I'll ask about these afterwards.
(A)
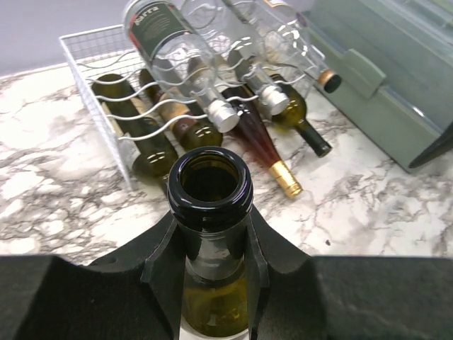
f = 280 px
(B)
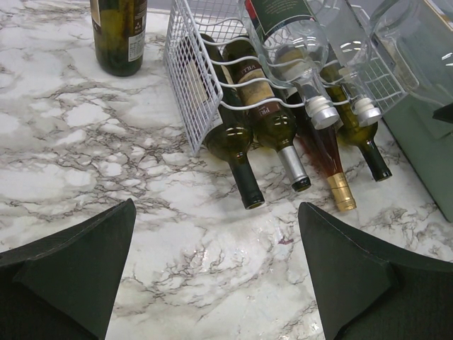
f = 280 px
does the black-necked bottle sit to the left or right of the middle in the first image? left
